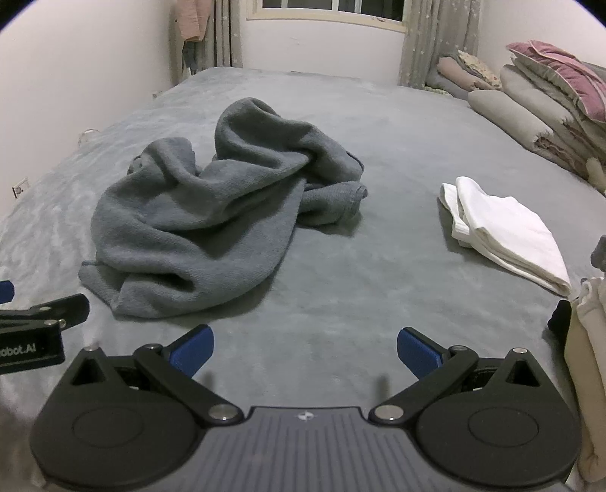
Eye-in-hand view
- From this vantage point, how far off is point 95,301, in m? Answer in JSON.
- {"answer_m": 0.196}
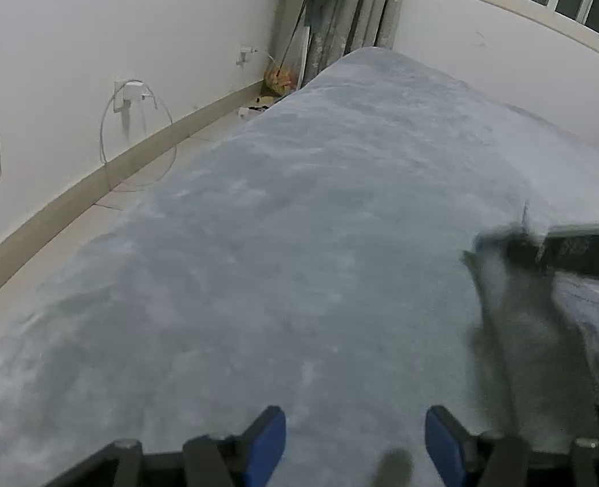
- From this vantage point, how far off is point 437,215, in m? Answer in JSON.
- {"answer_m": 0.348}
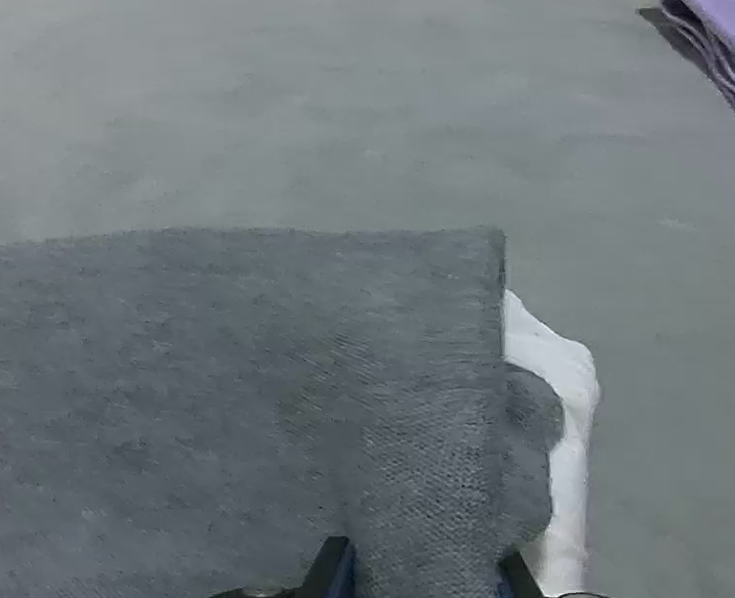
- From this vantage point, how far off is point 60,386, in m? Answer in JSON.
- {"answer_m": 0.197}
